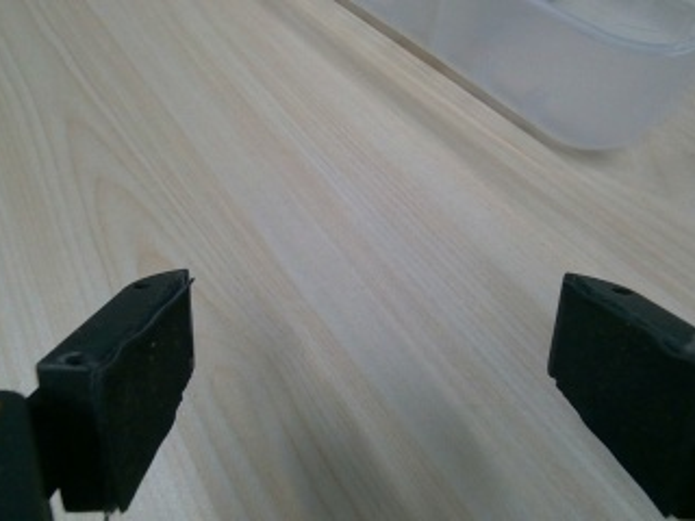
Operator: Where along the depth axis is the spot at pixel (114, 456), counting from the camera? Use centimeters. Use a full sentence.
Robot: The z-distance from the camera to the spot at pixel (114, 456) is 6 centimeters.
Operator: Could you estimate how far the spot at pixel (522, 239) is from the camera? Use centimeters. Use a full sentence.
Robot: The distance between the lens and the spot at pixel (522, 239) is 16 centimeters.
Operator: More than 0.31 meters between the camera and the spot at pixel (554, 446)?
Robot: No.
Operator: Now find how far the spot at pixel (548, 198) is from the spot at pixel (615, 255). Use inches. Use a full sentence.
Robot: The estimated distance from the spot at pixel (548, 198) to the spot at pixel (615, 255) is 1 inch.
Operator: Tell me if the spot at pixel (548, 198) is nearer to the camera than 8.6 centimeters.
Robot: No.
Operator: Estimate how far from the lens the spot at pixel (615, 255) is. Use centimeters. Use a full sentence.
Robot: The spot at pixel (615, 255) sits 16 centimeters from the camera.
